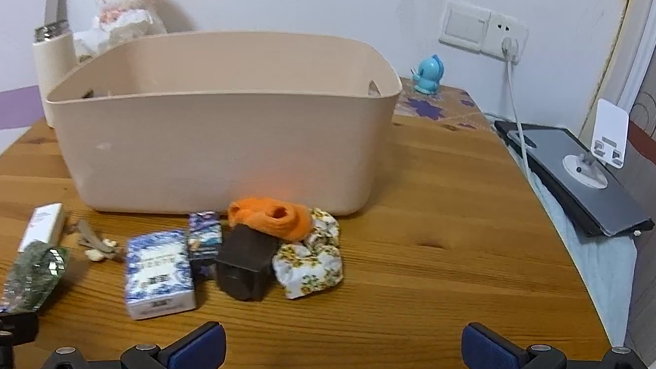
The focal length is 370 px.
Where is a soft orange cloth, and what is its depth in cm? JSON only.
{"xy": [289, 221], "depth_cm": 23.5}
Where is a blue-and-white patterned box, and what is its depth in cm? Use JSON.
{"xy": [159, 286], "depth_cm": 21.4}
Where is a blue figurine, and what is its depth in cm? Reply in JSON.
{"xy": [429, 74], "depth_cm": 57.7}
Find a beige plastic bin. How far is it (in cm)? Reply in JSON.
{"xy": [198, 121], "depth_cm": 22.3}
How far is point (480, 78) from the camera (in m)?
0.654
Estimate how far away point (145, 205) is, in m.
0.273
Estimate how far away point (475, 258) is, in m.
0.308
